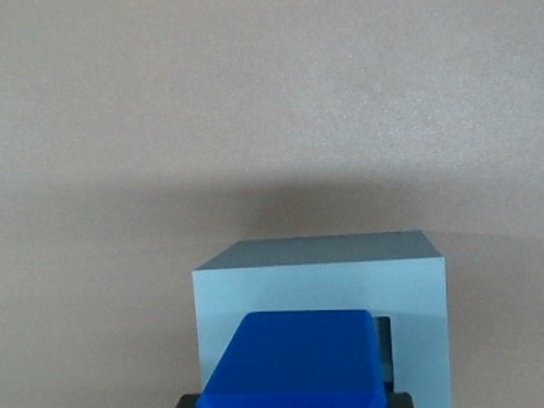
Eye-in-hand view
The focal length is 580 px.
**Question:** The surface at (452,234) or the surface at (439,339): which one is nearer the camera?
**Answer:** It's the surface at (439,339).

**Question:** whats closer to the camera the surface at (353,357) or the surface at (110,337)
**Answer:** The closer one is the surface at (353,357).

